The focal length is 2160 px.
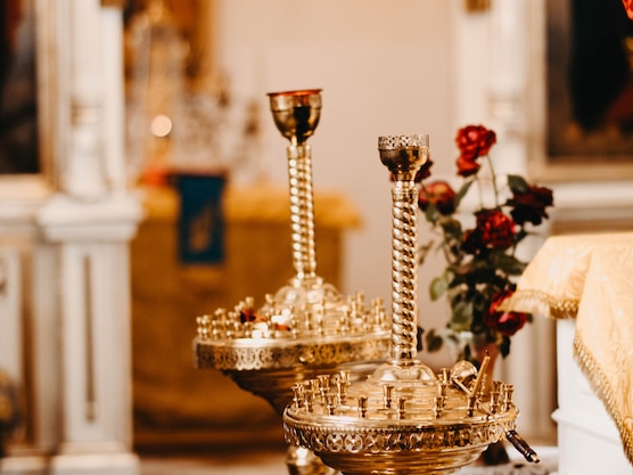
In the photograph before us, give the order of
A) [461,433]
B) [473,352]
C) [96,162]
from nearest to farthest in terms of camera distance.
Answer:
[461,433]
[473,352]
[96,162]

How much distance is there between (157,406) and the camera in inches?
408

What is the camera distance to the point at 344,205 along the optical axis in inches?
413

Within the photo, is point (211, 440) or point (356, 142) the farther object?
point (356, 142)

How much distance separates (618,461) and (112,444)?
515 cm

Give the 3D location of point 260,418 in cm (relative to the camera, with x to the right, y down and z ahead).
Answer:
(-27, 88, 1046)

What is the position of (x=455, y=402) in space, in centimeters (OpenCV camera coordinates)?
(20, 24, 316)

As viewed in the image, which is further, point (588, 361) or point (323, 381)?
point (588, 361)

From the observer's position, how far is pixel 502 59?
9.54 m

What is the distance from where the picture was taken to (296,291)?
422 centimetres

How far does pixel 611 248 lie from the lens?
4123 millimetres

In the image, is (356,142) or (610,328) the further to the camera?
(356,142)

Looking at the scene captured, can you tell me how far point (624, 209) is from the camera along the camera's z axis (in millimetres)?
9690

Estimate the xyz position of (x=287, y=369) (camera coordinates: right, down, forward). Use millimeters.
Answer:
(-54, 244, 3989)

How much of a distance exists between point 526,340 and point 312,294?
5.44 metres

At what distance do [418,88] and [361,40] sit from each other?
50 cm

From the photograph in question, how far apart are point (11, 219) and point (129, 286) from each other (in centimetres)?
67

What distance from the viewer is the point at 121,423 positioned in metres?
9.12

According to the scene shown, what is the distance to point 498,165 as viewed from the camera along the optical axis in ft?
31.7

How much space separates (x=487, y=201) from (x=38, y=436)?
7.08ft

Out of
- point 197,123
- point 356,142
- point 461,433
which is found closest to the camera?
point 461,433

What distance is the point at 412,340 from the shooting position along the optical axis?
3271mm

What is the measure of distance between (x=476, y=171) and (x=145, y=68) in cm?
772
